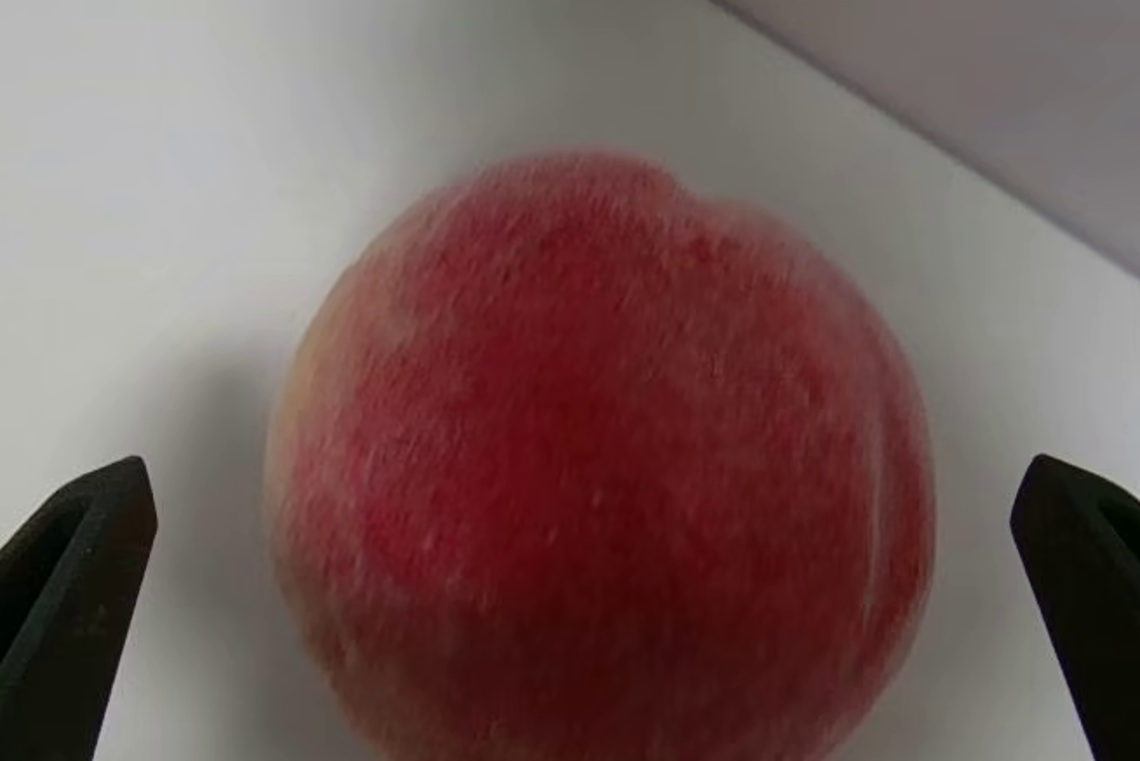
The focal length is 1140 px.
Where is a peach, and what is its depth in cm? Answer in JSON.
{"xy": [597, 490], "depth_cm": 9.4}
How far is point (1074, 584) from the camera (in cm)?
11.4
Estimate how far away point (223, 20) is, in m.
0.20
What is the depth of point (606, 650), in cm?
9.8
